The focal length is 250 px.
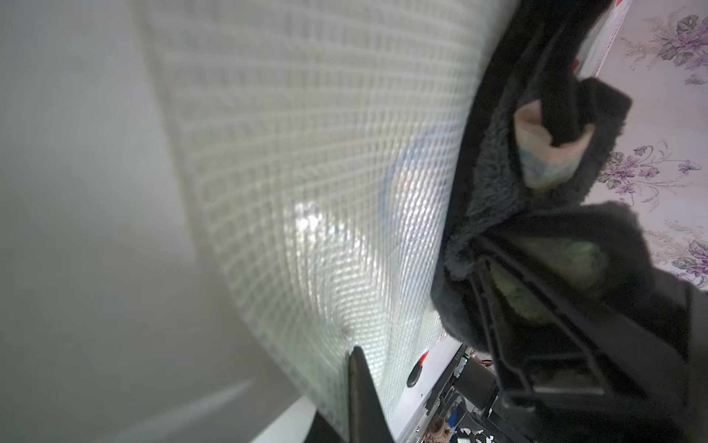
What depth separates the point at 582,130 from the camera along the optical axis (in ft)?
0.286

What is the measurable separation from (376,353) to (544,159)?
0.357ft

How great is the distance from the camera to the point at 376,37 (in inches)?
1.91

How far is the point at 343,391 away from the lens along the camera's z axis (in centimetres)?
7.2

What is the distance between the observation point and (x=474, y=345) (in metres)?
0.147

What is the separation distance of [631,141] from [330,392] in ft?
2.467

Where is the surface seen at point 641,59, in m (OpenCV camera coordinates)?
(0.570, -0.292, 0.482)

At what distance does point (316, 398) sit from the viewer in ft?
0.232

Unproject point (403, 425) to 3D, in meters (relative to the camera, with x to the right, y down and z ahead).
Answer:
(0.068, 0.245, 0.313)

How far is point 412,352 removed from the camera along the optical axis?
0.171 meters

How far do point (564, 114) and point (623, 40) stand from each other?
2.279 ft

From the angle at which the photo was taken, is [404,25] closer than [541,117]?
Yes

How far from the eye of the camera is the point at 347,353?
0.089 metres

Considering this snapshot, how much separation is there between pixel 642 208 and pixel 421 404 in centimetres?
58.9

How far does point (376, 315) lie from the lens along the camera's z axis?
111mm

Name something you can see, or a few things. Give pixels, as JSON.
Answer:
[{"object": "sheet", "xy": [306, 192]}, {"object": "fluffy dark grey cloth", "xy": [495, 172]}]
